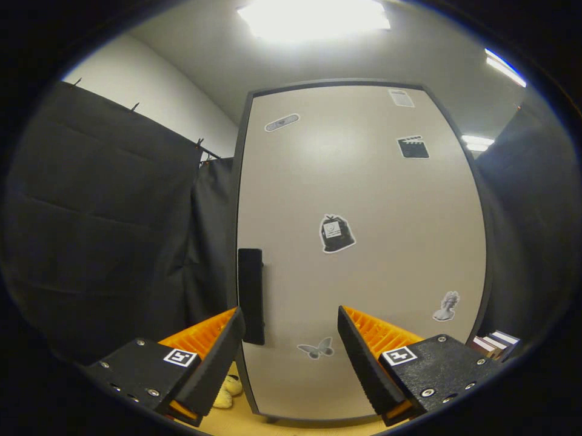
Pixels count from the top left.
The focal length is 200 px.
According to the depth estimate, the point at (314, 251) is 25.2 cm from the camera.
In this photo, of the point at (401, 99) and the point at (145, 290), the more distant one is the point at (145, 290).
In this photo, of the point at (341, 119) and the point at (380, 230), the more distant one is the point at (341, 119).
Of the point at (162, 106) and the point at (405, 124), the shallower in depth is the point at (405, 124).
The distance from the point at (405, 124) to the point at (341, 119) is 11.2 cm.
